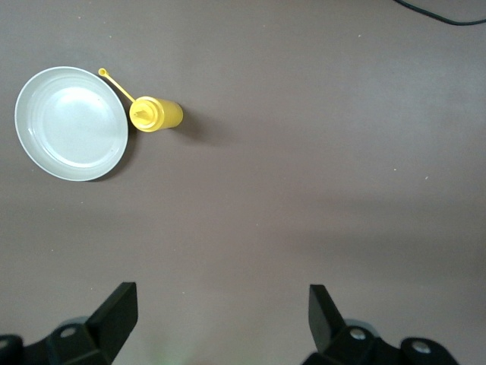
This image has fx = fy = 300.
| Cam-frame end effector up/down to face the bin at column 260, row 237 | not in the image |
